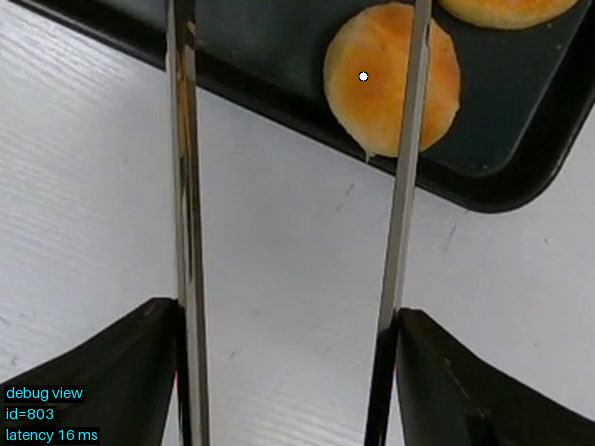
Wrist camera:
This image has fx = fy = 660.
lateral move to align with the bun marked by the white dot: right by 3 centimeters
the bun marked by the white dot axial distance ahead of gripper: 15 centimeters
